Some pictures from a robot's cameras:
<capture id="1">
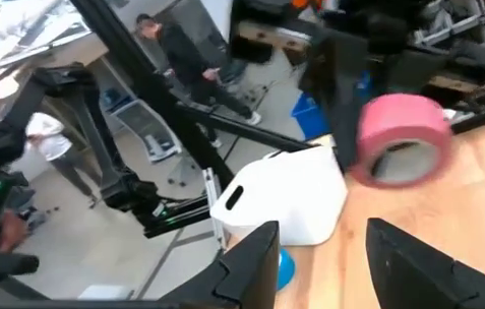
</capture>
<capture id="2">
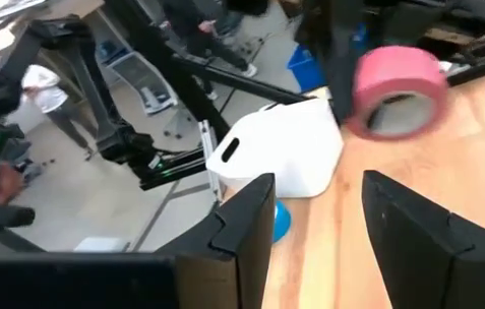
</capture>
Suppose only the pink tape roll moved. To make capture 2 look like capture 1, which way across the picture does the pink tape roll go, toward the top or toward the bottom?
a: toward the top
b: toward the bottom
b
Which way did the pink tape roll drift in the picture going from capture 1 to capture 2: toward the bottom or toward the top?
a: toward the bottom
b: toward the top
b
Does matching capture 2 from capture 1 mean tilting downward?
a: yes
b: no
a
